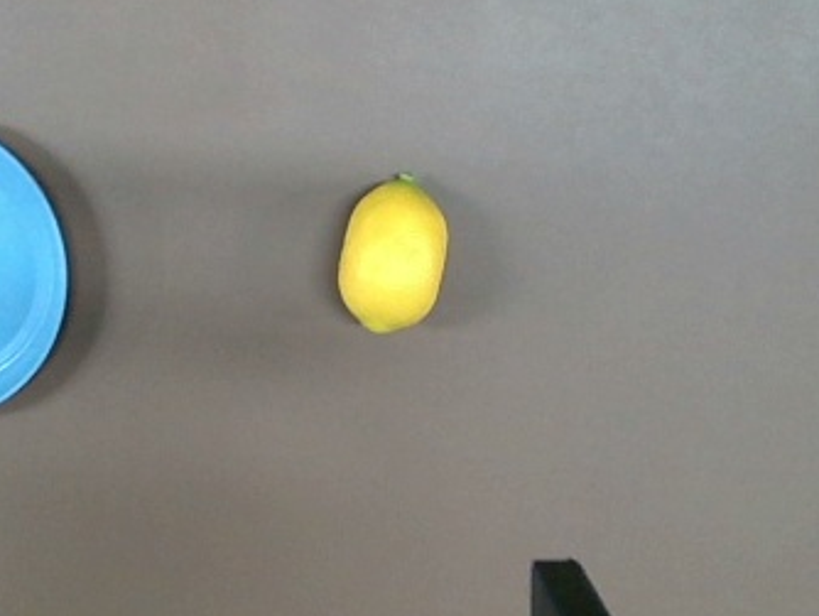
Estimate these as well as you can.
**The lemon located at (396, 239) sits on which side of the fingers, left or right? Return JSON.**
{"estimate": "right"}

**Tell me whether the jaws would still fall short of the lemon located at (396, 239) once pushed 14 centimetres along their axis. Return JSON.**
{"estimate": true}

